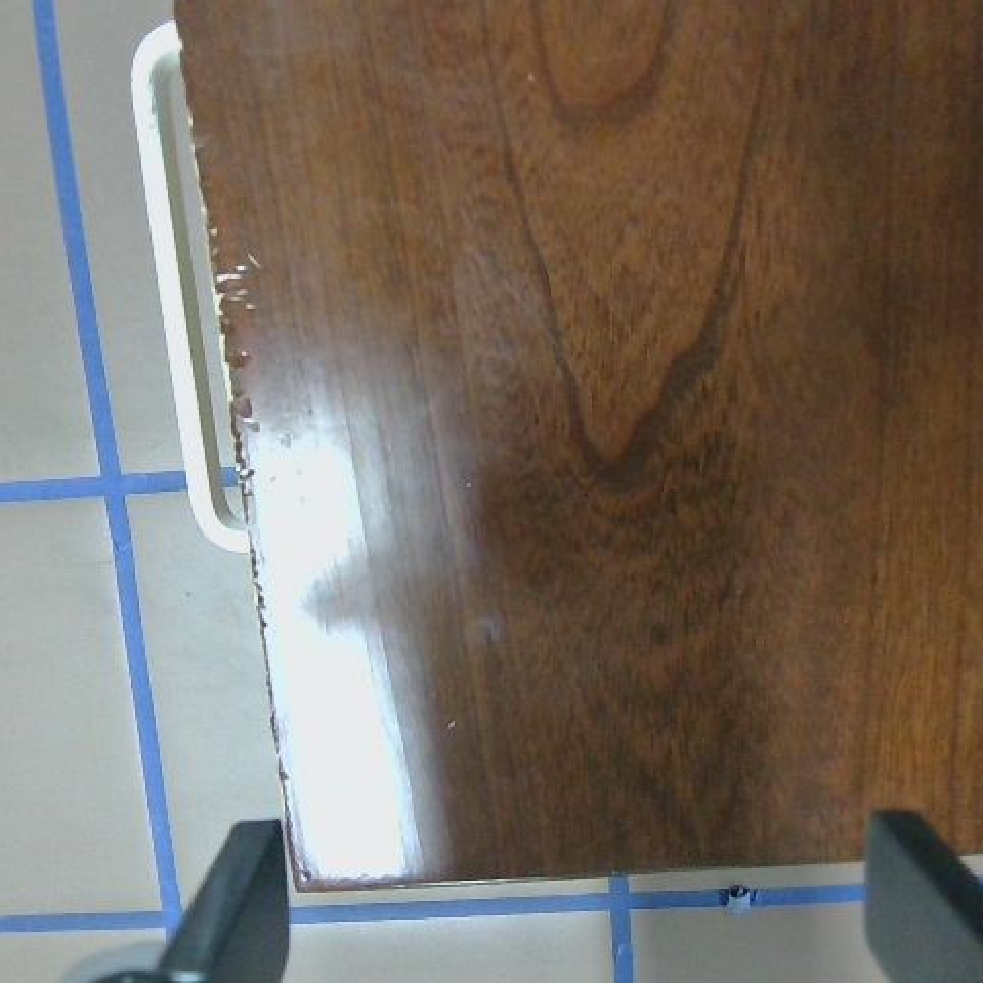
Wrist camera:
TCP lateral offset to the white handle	left: 11.7 cm
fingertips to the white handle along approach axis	14.6 cm
